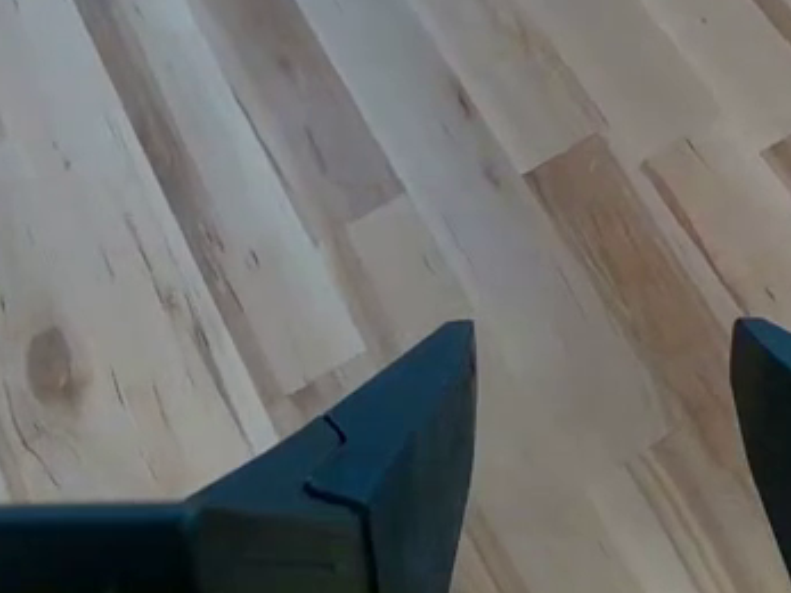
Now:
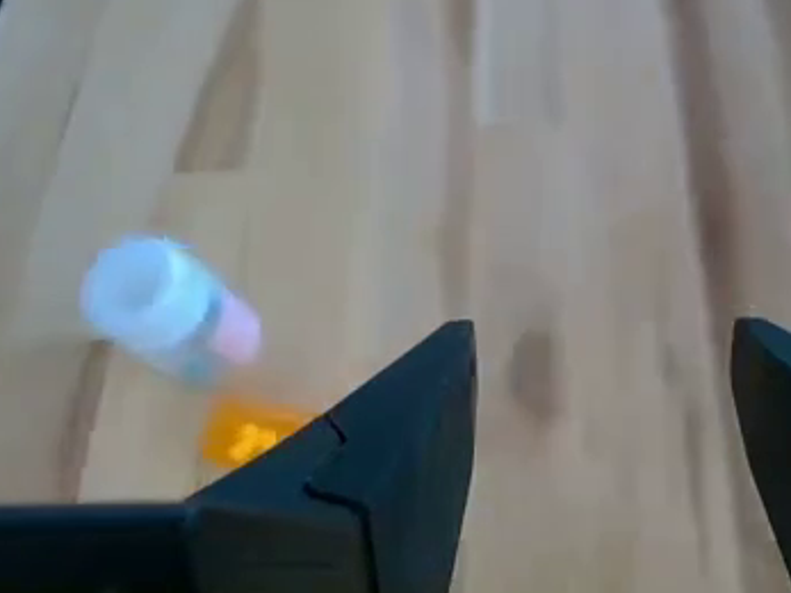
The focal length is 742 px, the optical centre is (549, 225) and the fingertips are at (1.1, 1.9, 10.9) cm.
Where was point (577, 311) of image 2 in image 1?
[76, 294]
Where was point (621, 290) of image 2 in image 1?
[106, 258]
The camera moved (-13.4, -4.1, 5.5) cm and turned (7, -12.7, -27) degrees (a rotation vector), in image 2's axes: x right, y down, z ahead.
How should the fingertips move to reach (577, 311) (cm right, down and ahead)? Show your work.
Same point in image 1: (76, 294)
Lens distortion: small
Without the rotation = (76, 294) rotated by (-7, 12.7, 27) degrees = (274, 206)
Shift in x = 274 - 577 = -303 px
Pixels from centre = 274 - 549 = -275 px
Depth = (focal length * move right - pixels from centre * move ahead) / shift = (742 * (-13.4) - (-275) * 5.5) / (-303) = (-9942.8 - (-1512.5)) / (-303) = -8430.3 / (-303) = 27.8 cm
Right of the camera = (x - centre x) * depth / focal length = (577 - 549) * 27.8 / 742 = 1.0 cm
Down from the camera = (y - centre y) * depth / focal length = (311 - 225) * 27.8 / 742 = 3.2 cm
From the fingertips = (right, down, depth) - fingertips = (1.0, 3.2, 27.8) - (1.1, 1.9, 10.9) = (-0.1, 1.3, 16.9) cm
Would the fingertips close on that exact spot? no
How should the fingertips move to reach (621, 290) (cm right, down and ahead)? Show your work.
Same point in image 1: (106, 258)
Lens distortion: small
Without the rotation = (106, 258) rotated by (-7, 12.7, 27) degrees = (311, 189)
Shift in x = 311 - 621 = -310 px
Pixels from centre = 311 - 549 = -238 px
Depth = (focal length * move right - pixels from centre * move ahead) / shift = (742 * (-13.4) - (-238) * 5.5) / (-310) = (-9942.8 - (-1309)) / (-310) = -8633.8 / (-310) = 27.9 cm
Right of the camera = (x - centre x) * depth / focal length = (621 - 549) * 27.9 / 742 = 2.7 cm
Down from the camera = (y - centre y) * depth / focal length = (290 - 225) * 27.9 / 742 = 2.4 cm
From the fingertips = (right, down, depth) - fingertips = (2.7, 2.4, 27.9) - (1.1, 1.9, 10.9) = (1.6, 0.5, 17.0) cm
Would the fingertips close on that exact spot? no
